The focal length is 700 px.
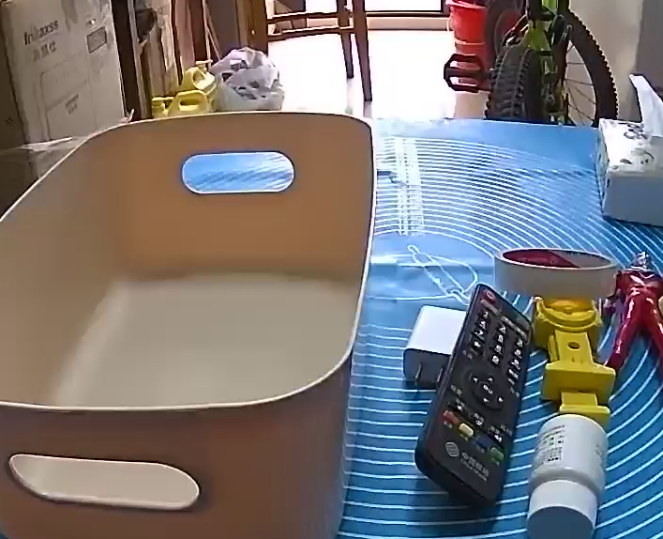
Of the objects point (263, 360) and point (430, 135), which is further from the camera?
point (430, 135)

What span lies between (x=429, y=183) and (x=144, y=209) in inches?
10.43

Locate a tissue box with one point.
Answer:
[650, 177]

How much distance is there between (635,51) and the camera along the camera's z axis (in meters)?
1.533

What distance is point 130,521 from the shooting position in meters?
0.268

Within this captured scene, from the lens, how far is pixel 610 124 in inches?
25.16

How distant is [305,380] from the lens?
1.333 ft

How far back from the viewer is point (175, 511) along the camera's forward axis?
0.258 meters

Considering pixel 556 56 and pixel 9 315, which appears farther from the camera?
pixel 556 56

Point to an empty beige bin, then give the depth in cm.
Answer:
(143, 341), 44.8 cm

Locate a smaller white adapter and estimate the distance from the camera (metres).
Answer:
(434,346), 0.400 metres

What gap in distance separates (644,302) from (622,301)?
25mm

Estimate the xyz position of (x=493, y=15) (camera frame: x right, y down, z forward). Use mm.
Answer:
(432, -706, 1800)

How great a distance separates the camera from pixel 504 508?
323mm

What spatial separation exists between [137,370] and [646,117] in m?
0.448

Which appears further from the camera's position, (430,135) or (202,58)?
(202,58)

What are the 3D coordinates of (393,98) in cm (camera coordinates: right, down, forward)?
(20.5, -58.3, 232.2)

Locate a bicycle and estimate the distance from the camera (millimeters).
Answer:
(528, 31), 1180 millimeters

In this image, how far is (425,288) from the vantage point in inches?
19.41

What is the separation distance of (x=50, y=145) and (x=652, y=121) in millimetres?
956

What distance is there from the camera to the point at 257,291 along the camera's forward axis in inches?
19.34
